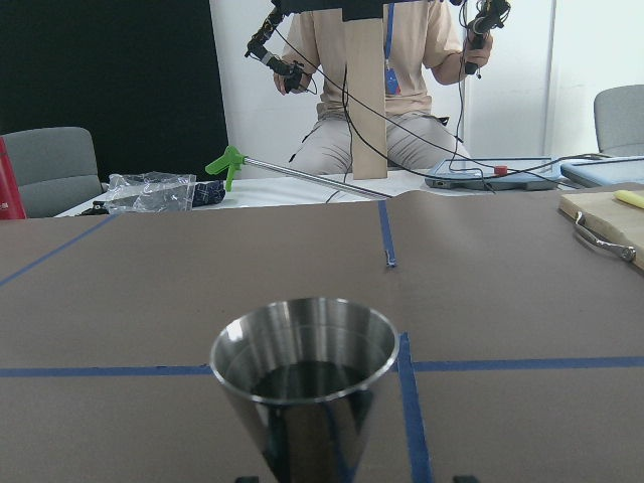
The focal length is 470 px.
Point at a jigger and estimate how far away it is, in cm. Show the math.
Position in the image: (298, 364)
Opposite edges: (266, 461), (323, 298)
Size in the image = √((323 − 266)² + (461 − 298)²) = 173 px
True size ≈ 4.8 cm
Distance from the camera = focal length × true size ÷ size in the image = 470 × 4.8 ÷ 173 = 13.0 cm
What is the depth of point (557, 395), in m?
0.263
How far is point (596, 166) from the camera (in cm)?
107.9
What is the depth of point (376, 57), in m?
1.170
